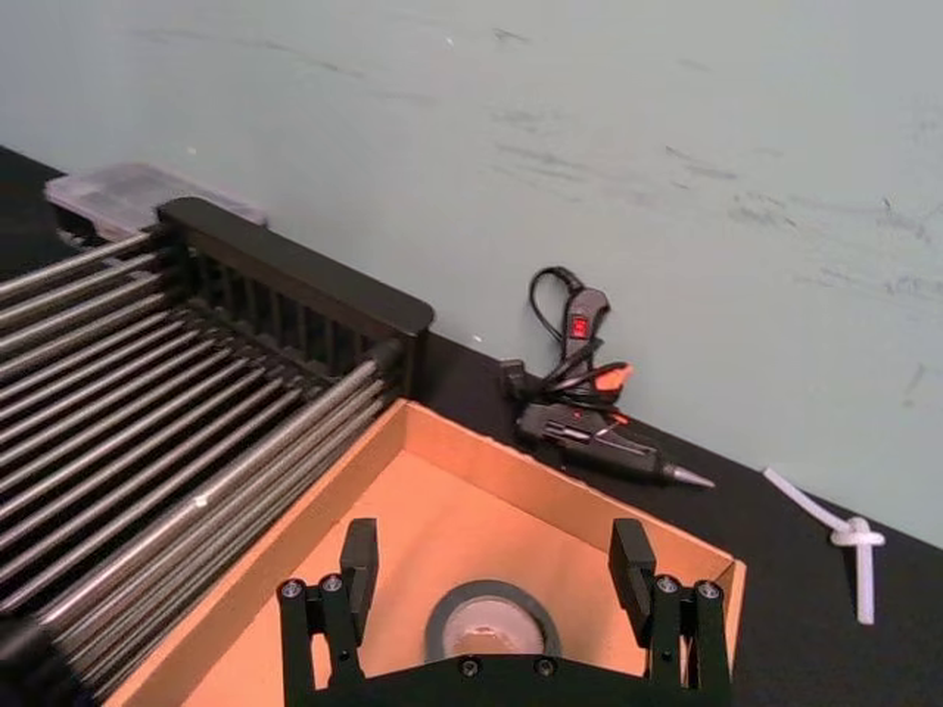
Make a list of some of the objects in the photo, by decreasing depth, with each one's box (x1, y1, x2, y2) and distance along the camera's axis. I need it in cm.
- clear plastic container: [46, 163, 267, 240], 46.8 cm
- metal roller machine: [0, 199, 433, 704], 36.0 cm
- orange cardboard box: [108, 401, 746, 707], 33.4 cm
- gray tape roll: [426, 580, 561, 663], 26.1 cm

